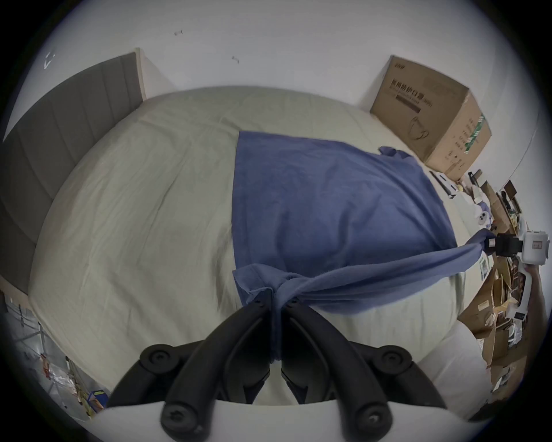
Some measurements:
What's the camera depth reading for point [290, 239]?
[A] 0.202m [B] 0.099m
[A] 0.202m
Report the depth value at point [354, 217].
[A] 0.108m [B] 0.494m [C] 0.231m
[C] 0.231m
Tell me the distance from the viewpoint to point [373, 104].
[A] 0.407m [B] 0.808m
[B] 0.808m
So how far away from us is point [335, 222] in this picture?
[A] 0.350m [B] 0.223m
[B] 0.223m
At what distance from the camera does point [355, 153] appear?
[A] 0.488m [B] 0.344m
[B] 0.344m
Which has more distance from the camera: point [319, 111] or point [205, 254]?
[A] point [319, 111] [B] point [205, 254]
[A] point [319, 111]
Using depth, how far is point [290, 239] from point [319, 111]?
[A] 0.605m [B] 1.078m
[A] 0.605m
